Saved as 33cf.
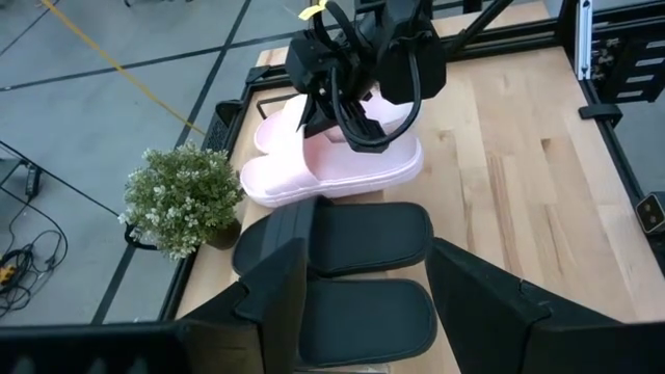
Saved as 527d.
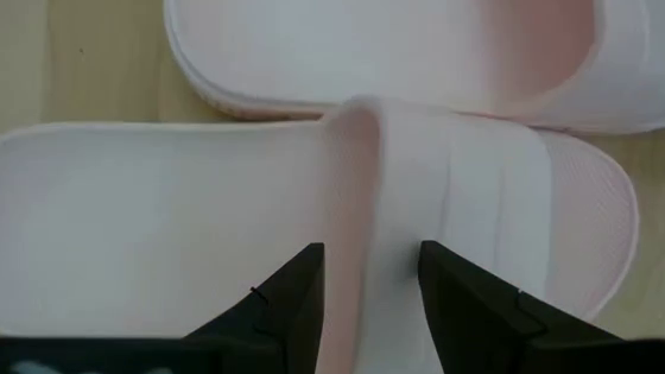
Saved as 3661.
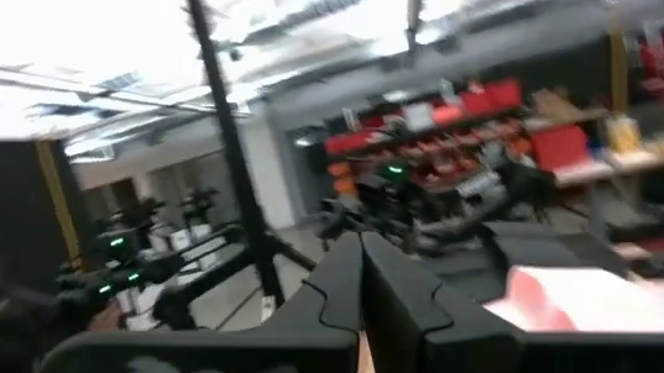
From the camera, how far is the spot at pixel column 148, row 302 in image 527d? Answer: 13.9 centimeters or so.
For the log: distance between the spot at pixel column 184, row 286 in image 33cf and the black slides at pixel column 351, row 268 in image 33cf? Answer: It's about 38.8 centimeters.
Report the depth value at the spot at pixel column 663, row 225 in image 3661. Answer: Depth: 235.7 centimeters.
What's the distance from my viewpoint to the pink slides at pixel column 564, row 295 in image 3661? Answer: Approximately 28.3 centimeters.
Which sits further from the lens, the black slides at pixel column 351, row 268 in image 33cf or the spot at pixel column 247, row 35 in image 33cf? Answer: The spot at pixel column 247, row 35 in image 33cf is deeper.
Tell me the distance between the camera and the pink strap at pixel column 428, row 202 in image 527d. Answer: Approximately 11.2 centimeters.
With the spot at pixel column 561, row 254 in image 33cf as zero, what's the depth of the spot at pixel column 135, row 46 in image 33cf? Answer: Something like 280.8 centimeters.
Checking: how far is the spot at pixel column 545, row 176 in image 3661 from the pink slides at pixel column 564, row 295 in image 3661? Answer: My estimate is 63.8 centimeters.
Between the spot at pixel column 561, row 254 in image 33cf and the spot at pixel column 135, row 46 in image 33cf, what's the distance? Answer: Roughly 393.1 centimeters.
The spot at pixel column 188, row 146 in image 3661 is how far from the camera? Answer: It's about 475.1 centimeters away.
